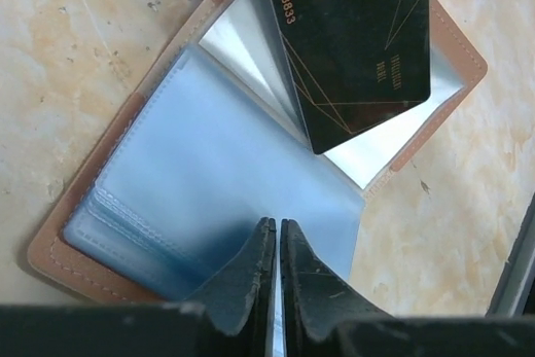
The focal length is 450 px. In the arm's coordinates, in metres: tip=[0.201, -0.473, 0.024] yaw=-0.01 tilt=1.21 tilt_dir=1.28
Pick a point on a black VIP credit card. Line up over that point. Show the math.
Black VIP credit card: at (352, 15)
Going straight down, the gripper lands at: (256, 234)
Gap right in the image ≈ 0.006 m
Gap up in the image ≈ 0.066 m
Image right, in the arm's axes = (cos(yaw), sin(yaw)) = (cos(-0.01), sin(-0.01)) = (1.000, -0.010)
Image up, in the arm's axes = (-sin(yaw), cos(yaw)) = (0.010, 1.000)
Move = gap right × image right + gap up × image up = 0.006 × (1.000, -0.010) + 0.066 × (0.010, 1.000) = (0.007, 0.066) m
Goal = tip + move = (0.201, -0.473) + (0.007, 0.066) = (0.208, -0.407) m
Length of the move = √(0.007² + 0.066²) = 0.066 m
Lined up to begin with (within 0.02 m)? 0.066 ≥ 0.02, so no
